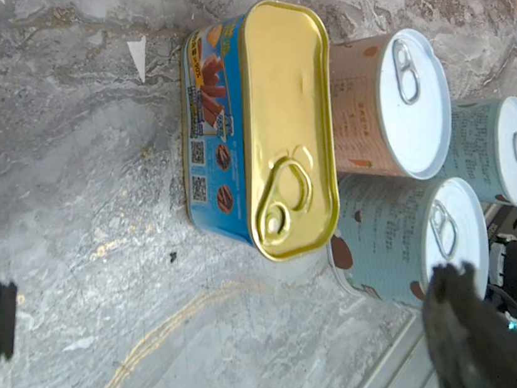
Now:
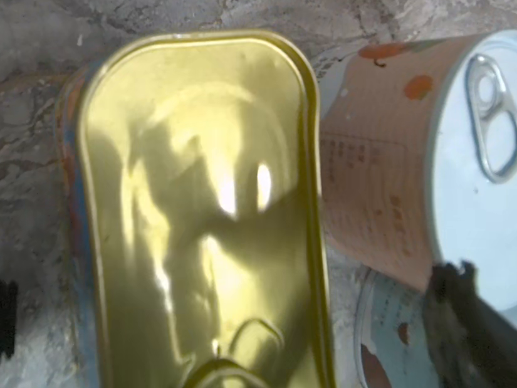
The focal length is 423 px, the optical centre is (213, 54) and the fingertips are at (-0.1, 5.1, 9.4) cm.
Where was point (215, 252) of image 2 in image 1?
[286, 108]
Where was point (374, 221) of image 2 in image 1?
[349, 121]
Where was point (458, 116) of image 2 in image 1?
[389, 67]
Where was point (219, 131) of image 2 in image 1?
[287, 51]
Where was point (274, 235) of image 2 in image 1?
[309, 108]
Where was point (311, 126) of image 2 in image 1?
[324, 59]
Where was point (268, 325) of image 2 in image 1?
[306, 149]
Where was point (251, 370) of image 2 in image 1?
[301, 166]
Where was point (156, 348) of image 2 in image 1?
[263, 143]
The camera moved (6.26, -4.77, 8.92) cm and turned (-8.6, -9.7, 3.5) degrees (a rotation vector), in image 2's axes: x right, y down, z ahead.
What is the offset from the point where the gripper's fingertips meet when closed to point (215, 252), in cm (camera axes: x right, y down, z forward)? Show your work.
Same point in image 1: (286, 108)
Lens distortion: small
Without the rotation = (286, 108) rotated by (8.6, 9.7, -3.5) degrees = (363, 38)
Parallax in y = 38 - 252 = -214 px
Pixels from centre = 38 - 54 = -16 px
Depth = (focal length * move down - pixels from centre * move ahead) / parallax = (423 * (-4.77) - (-16) * 8.92) / (-214) = (-2017.71 - (-142.72)) / (-214) = -1874.99 / (-214) = 8.8 cm
Right of the camera: about 0.0 cm
Down from the camera: about 3.8 cm
From the fingertips = (right, down, depth) - fingertips = (0.0, 3.8, 8.8) - (-0.1, 5.1, 9.4) = (0.1, -1.3, -0.6) cm
If I closed now, would that point be between the fingertips? maybe
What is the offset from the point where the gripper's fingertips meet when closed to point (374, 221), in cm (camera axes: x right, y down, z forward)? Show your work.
Same point in image 1: (349, 121)
Lens distortion: small
Without the rotation = (349, 121) rotated by (8.6, 9.7, -3.5) degrees = (434, 48)
Parallax in y = 48 - 221 = -173 px
Pixels from centre = 48 - 54 = -6 px
Depth = (focal length * move down - pixels from centre * move ahead) / parallax = (423 * (-4.77) - (-6) * 8.92) / (-173) = (-2017.71 - (-53.52)) / (-173) = -1964.19 / (-173) = 11.4 cm
Right of the camera: about 4.3 cm
Down from the camera: about 4.2 cm
From the fingertips = (right, down, depth) - fingertips = (4.3, 4.2, 11.4) - (-0.1, 5.1, 9.4) = (4.4, -0.9, 2.0) cm
If I closed now, would that point be between the fingertips? no
